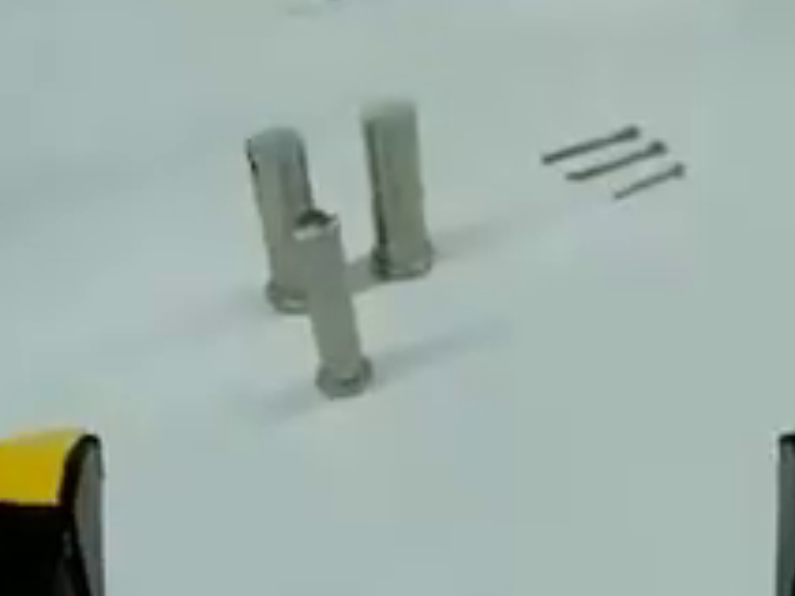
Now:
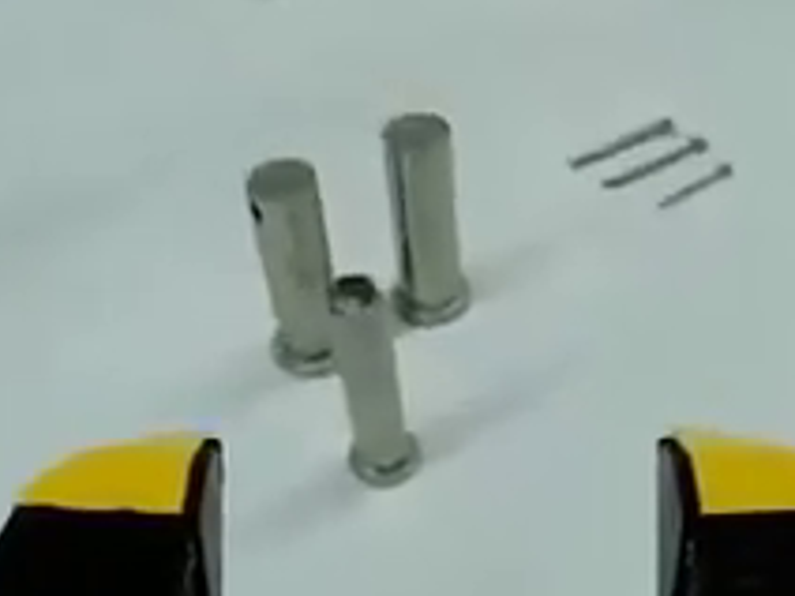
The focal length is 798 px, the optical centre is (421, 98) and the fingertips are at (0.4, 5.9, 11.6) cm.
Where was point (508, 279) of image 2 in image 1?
[470, 246]
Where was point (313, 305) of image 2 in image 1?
[295, 250]
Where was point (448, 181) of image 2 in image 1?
[415, 157]
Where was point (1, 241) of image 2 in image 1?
[40, 206]
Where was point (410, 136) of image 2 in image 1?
[382, 118]
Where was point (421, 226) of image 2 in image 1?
[393, 196]
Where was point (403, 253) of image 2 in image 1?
[378, 218]
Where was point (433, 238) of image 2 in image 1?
[402, 206]
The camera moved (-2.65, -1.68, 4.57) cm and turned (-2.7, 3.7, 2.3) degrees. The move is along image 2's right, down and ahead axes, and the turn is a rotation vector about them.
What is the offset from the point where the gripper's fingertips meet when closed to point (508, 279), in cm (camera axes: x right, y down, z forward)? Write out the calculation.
In image 1: (470, 246)
Lens distortion: small
Corrected for the turn = (470, 246) rotated by (2.7, -3.7, -2.3) degrees = (423, 206)
Parallax in x = 423 − 508 = -85 px
Pixels from centre = 423 − 421 = 2 px
Depth = (focal length × move right − pixels from centre × move ahead) ÷ parallax = (798 × (-2.65) − 2 × 4.57) ÷ (-85) = (-2114.7 − 9.14) ÷ (-85) = -2123.84 ÷ (-85) = 25.0 cm
Right of the camera ≈ 2.8 cm
Down from the camera ≈ 5.8 cm
From the fingertips = (right, down, depth) − fingertips = (2.8, 5.8, 25.0) − (0.4, 5.9, 11.6) = (2.4, -0.1, 13.4) cm
Would the fingertips close on that exact spot? no
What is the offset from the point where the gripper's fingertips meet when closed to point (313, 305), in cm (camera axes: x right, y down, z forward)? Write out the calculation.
In image 1: (295, 250)
Lens distortion: small
Corrected for the turn = (295, 250) rotated by (2.7, -3.7, -2.3) degrees = (248, 219)
Parallax in y = 219 − 305 = -86 px
Pixels from centre = 219 − 98 = 121 px
Depth = (focal length × move down − pixels from centre × move ahead) ÷ parallax = (798 × (-1.68) − 121 × 4.57) ÷ (-86) = (-1340.64 − 552.97) ÷ (-86) = -1893.61 ÷ (-86) = 22.0 cm
Right of the camera ≈ -3.1 cm
Down from the camera ≈ 5.9 cm
From the fingertips = (right, down, depth) − fingertips = (-3.1, 5.9, 22.0) − (0.4, 5.9, 11.6) = (-3.5, 0.0, 10.4) cm
Would the fingertips close on that exact spot? no
